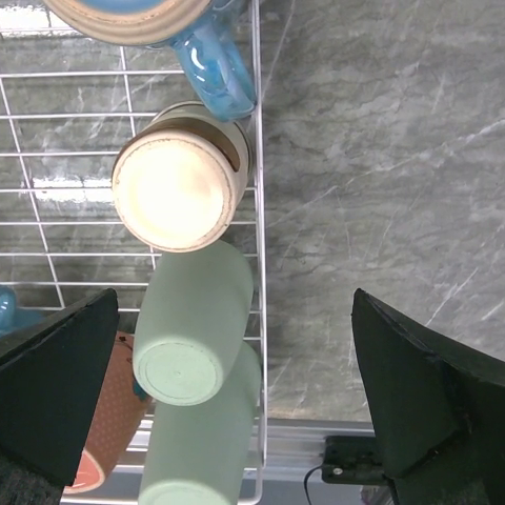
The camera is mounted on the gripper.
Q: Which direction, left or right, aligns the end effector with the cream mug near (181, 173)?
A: Left, that's it.
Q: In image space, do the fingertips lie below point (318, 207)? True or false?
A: True.
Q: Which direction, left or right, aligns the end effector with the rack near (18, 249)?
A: Left, that's it.
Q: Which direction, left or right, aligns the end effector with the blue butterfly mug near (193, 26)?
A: Left, that's it.
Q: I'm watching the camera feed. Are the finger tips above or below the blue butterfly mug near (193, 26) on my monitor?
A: In the picture, the finger tips are below the blue butterfly mug near (193, 26).
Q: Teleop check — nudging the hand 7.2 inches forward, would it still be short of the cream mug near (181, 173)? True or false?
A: False
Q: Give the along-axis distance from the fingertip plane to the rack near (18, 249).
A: Approximately 15.8 centimeters.
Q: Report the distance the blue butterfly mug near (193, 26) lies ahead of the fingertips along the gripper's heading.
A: The blue butterfly mug near (193, 26) is 8.6 centimeters ahead.
